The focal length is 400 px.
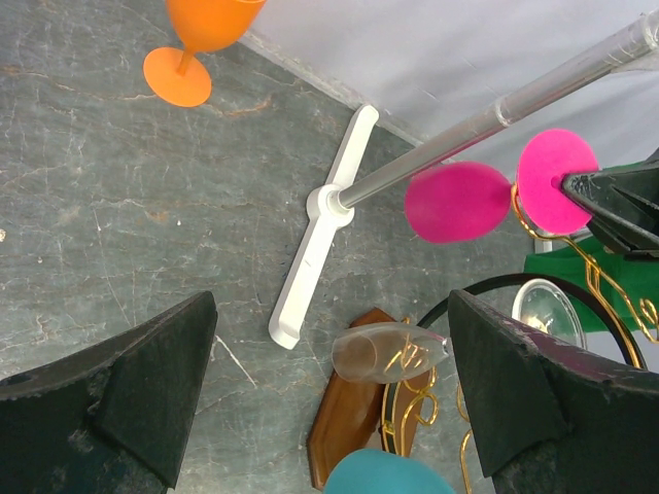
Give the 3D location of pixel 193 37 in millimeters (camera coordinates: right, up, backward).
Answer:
(-131, 192, -366)

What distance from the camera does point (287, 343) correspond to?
1.353 ft

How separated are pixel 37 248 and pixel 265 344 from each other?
22.6 centimetres

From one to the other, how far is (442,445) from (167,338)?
522mm

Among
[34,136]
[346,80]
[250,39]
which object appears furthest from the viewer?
[346,80]

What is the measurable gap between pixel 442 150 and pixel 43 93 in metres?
0.376

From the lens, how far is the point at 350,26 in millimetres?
486

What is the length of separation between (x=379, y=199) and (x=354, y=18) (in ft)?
0.771

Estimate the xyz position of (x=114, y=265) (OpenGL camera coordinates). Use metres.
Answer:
(-0.205, -0.017, -0.370)

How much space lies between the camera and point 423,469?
0.968 feet

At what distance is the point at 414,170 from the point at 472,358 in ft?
0.973

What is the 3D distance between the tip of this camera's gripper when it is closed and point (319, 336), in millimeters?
334

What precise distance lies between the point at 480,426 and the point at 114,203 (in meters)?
0.381

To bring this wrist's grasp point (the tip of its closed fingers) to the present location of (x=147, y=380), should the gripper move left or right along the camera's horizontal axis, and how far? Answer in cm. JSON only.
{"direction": "left", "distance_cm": 4.3}

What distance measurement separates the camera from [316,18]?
1.585 feet

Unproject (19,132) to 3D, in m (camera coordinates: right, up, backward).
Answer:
(-0.282, 0.102, -0.354)

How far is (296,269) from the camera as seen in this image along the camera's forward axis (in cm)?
45.2

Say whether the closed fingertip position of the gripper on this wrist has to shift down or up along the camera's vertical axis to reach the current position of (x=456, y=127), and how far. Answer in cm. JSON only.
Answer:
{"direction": "up", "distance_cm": 12.3}

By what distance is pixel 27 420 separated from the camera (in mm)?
60

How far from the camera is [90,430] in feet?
0.246

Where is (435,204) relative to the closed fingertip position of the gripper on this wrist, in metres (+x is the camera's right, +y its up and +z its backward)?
(0.099, 0.060, -0.242)

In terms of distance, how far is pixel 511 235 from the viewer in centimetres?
76.0

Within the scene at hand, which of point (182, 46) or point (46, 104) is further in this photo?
point (182, 46)

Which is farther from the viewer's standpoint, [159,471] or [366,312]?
[366,312]

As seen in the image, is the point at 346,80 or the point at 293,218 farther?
the point at 346,80

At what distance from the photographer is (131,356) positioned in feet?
0.296

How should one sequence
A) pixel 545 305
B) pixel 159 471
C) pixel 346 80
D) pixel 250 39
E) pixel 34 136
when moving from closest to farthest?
1. pixel 159 471
2. pixel 545 305
3. pixel 34 136
4. pixel 250 39
5. pixel 346 80
